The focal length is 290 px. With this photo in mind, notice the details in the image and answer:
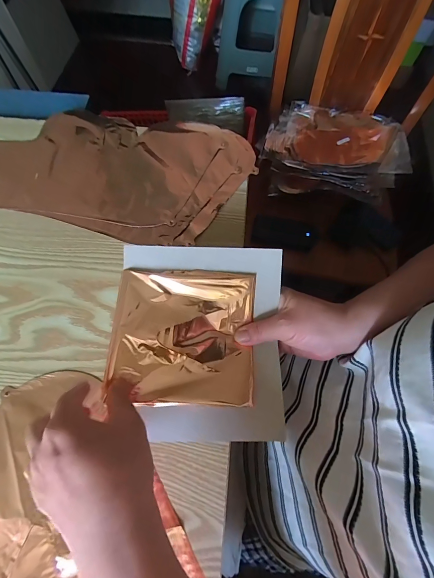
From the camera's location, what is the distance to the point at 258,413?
0.946 ft

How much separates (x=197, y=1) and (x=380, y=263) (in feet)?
6.125

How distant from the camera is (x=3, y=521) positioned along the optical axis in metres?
0.268

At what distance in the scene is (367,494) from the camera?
0.215m

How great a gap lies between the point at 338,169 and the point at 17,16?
1.928 metres

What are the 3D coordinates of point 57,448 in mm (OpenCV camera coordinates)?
(-105, 105, 190)

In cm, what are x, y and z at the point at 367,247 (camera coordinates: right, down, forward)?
(39.1, -10.9, 74.9)

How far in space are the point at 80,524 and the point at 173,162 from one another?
419mm

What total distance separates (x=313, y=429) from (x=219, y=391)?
0.109 m

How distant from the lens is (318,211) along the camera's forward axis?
73.8 cm

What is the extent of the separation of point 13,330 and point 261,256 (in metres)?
0.298

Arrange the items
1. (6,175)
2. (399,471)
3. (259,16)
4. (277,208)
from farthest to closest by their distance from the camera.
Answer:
(259,16)
(277,208)
(6,175)
(399,471)

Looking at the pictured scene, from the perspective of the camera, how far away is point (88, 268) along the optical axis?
14.43 inches

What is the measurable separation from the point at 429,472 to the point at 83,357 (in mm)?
318

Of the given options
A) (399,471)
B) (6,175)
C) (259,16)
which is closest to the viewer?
(399,471)

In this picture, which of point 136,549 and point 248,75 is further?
point 248,75

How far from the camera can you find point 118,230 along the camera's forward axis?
1.258 feet

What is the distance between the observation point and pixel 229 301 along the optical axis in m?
0.300

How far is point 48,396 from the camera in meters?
0.307

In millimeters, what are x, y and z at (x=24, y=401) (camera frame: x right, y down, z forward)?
(-203, 119, 305)

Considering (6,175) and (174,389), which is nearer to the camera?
(174,389)

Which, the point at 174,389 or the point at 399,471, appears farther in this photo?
the point at 174,389

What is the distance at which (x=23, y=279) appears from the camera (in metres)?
0.361
